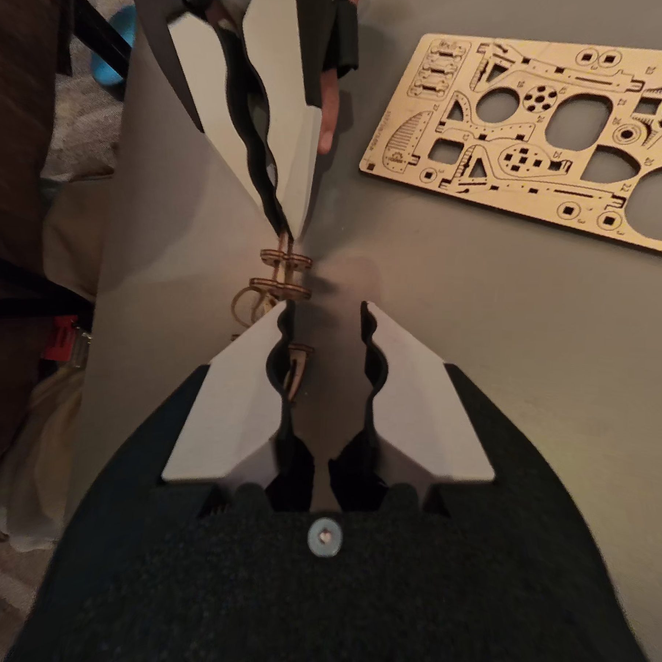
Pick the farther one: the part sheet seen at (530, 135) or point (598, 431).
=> the part sheet seen at (530, 135)
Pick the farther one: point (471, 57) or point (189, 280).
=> point (189, 280)
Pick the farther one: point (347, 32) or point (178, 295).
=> point (178, 295)
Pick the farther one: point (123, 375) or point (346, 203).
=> point (123, 375)
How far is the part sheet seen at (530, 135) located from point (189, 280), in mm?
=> 232 mm
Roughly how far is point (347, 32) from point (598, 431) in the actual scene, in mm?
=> 211 mm
